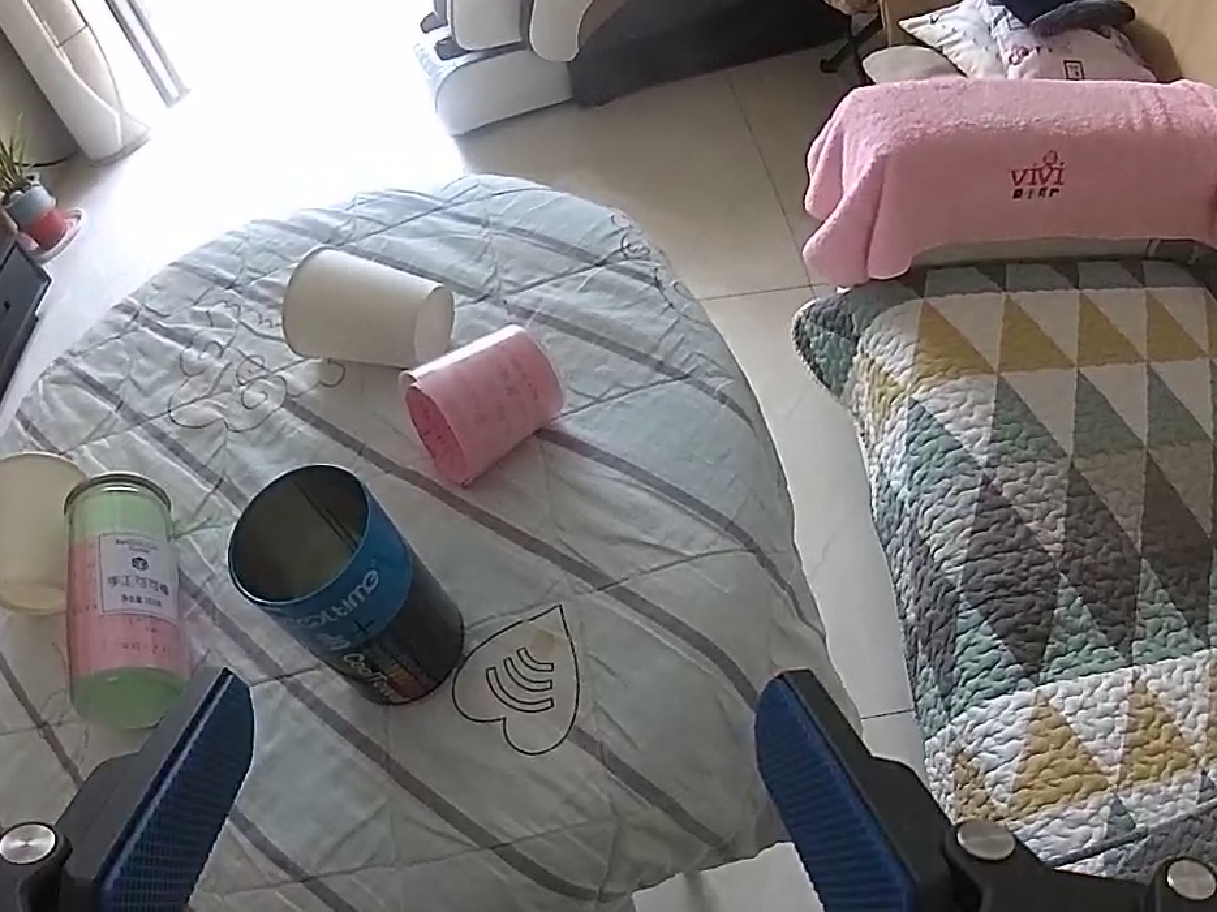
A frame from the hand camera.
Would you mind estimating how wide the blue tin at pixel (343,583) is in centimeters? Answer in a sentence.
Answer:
Width-wise, the blue tin at pixel (343,583) comes in at 6.2 centimeters.
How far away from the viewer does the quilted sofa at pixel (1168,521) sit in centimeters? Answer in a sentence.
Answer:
Relative to the camera, the quilted sofa at pixel (1168,521) sits at a depth of 62.0 centimeters.
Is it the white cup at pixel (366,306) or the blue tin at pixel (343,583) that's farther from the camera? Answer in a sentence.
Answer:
Of the white cup at pixel (366,306) and the blue tin at pixel (343,583), the one with the larger depth is the white cup.
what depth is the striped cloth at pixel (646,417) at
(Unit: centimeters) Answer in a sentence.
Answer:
Relative to the camera, the striped cloth at pixel (646,417) sits at a depth of 42.8 centimeters.
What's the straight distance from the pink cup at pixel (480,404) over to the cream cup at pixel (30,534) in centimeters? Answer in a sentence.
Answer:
Measured point to point, the pink cup at pixel (480,404) and the cream cup at pixel (30,534) are 29.1 centimeters apart.
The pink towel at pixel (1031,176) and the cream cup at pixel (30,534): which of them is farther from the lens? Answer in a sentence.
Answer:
From the camera's viewpoint, the farther of the pink towel at pixel (1031,176) and the cream cup at pixel (30,534) is the pink towel.
